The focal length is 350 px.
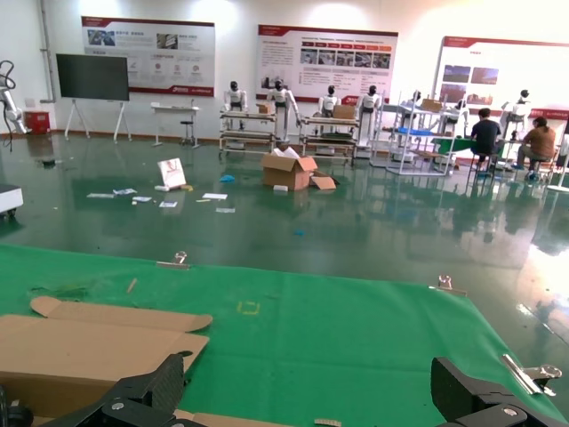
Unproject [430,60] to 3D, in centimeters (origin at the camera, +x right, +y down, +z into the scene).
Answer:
(264.7, -285.6, 633.7)

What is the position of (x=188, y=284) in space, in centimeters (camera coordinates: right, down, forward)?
(-19.7, 13.7, 69.7)

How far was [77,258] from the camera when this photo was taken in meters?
0.77

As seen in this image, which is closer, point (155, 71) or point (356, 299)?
point (356, 299)

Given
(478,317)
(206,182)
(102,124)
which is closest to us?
(478,317)

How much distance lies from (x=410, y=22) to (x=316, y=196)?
422.4cm

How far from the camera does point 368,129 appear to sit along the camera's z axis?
6.69 m

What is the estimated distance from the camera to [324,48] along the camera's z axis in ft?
21.45

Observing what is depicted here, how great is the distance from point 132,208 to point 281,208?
147.8 centimetres

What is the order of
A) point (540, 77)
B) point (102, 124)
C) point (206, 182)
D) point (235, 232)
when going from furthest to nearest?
point (102, 124), point (540, 77), point (206, 182), point (235, 232)

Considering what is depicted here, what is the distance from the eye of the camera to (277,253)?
2.67 metres

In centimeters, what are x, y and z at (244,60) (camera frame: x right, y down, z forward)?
(-79.5, -298.2, 664.7)

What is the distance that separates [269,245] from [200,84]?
16.669 feet

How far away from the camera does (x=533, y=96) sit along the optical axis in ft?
20.09

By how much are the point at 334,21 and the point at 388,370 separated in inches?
278.49

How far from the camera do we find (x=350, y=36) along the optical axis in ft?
21.14

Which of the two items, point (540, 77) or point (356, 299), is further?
point (540, 77)

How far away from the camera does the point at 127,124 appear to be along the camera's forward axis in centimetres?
696.4

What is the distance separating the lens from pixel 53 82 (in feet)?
22.07

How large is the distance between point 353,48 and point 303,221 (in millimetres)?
4577

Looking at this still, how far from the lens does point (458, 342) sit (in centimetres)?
56.8

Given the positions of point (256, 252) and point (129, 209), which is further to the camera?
point (129, 209)

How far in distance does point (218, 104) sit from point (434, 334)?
22.723 ft
